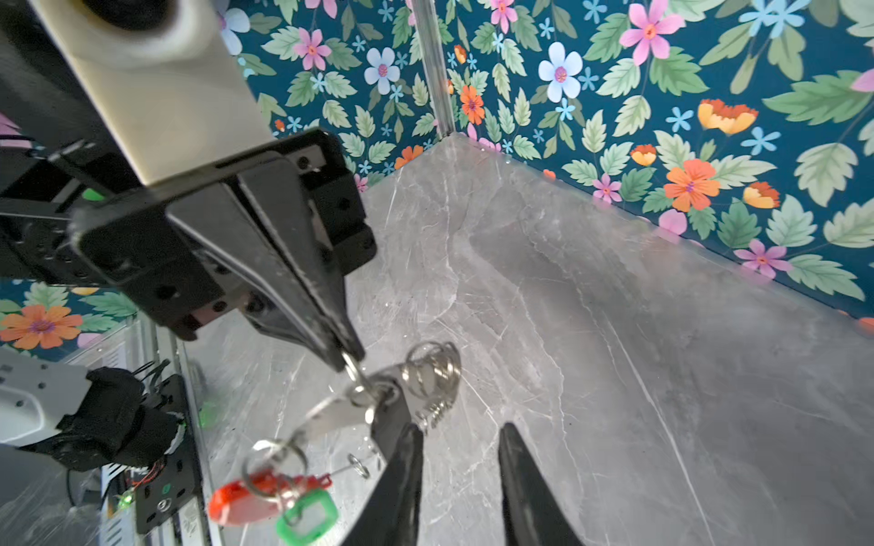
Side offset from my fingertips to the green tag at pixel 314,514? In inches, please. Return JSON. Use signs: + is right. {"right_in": -1.1}
